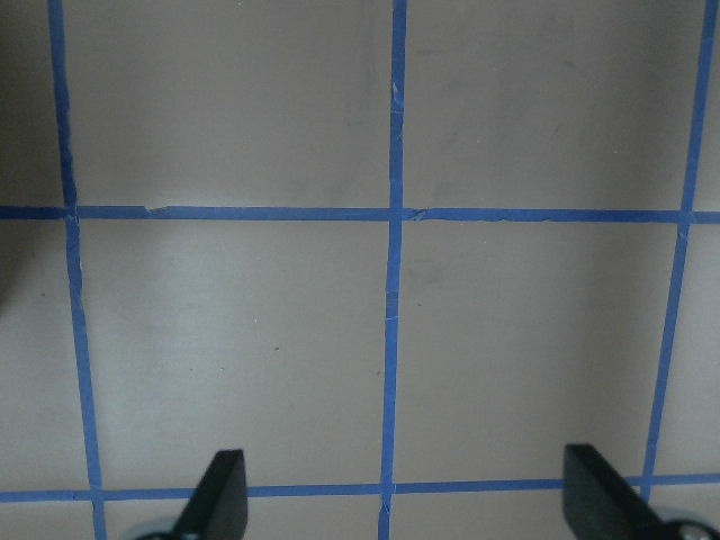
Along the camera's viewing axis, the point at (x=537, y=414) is 0.455 metres out.
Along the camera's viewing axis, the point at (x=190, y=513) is 0.113 metres out.
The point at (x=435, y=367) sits 0.440 metres from the camera.
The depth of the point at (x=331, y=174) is 0.403 metres.
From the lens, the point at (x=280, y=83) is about 0.388 metres away.
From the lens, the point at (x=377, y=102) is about 0.395 metres away.
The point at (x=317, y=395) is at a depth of 0.439 metres.
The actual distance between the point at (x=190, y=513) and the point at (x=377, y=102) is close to 0.338 metres.
